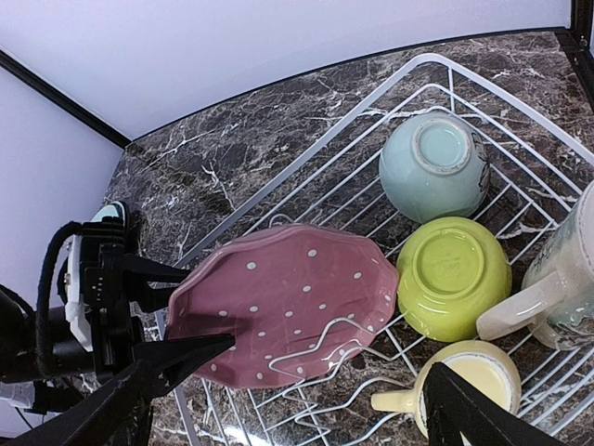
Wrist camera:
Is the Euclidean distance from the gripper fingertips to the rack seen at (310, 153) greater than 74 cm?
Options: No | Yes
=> No
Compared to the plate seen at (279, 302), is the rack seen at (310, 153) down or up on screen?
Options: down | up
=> up
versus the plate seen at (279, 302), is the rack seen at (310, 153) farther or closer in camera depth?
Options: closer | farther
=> farther
